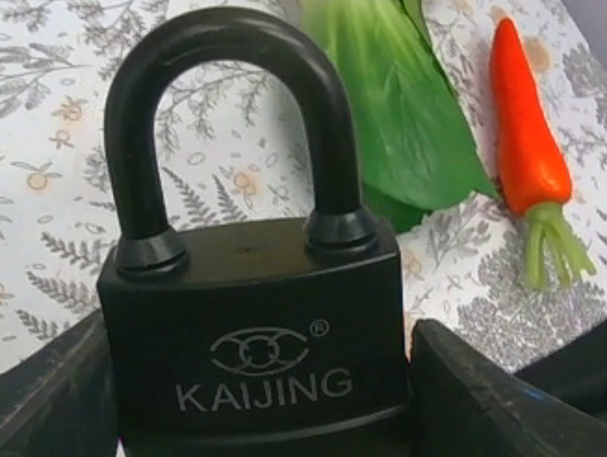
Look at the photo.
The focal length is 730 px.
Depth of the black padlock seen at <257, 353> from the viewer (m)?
I'd say 0.122 m.
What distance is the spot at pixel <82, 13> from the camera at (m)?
It's about 0.377 m away.
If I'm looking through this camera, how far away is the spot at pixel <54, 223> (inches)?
Maybe 13.0 in.
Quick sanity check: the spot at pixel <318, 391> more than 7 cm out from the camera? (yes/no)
Yes
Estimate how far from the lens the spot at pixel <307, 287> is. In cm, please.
11.9 cm from the camera.
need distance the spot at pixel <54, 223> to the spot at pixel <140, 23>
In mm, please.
128 mm or so.
